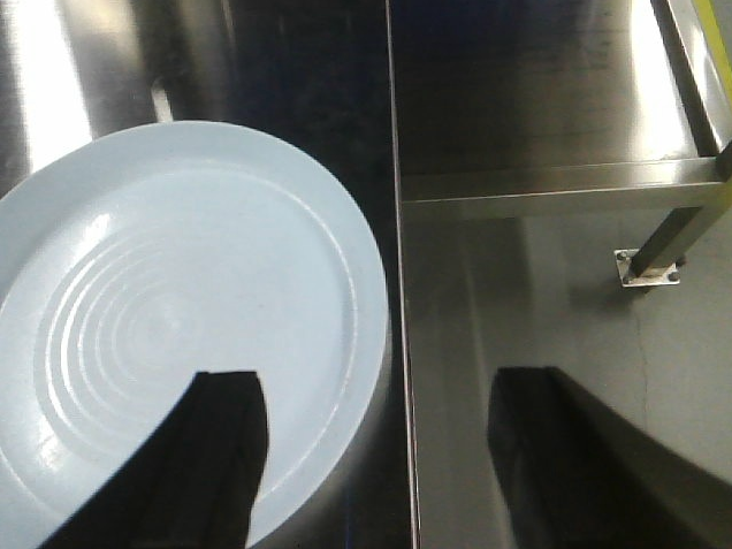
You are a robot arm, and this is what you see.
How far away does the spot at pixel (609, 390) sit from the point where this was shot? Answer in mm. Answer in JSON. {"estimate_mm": 958}
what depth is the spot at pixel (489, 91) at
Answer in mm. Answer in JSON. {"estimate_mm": 791}
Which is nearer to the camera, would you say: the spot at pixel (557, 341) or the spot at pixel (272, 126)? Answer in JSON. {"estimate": "spot at pixel (272, 126)"}
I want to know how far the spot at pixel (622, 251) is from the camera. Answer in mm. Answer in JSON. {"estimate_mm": 989}
